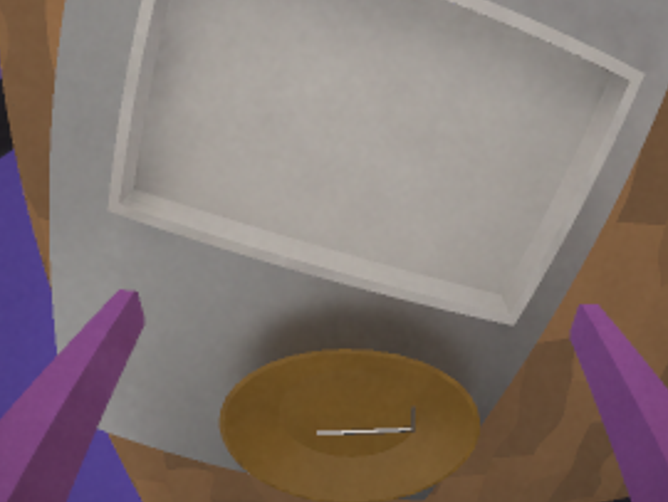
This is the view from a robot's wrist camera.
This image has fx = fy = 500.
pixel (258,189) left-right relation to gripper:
left
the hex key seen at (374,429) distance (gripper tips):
21.8 centimeters
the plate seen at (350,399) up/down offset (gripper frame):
down: 15.9 centimeters
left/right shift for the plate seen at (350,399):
left: 0.7 centimeters
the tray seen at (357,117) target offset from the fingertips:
left: 0.2 centimeters, up: 0.4 centimeters and forward: 11.8 centimeters
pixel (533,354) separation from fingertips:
20.5 centimeters
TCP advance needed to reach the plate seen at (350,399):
11.3 centimeters
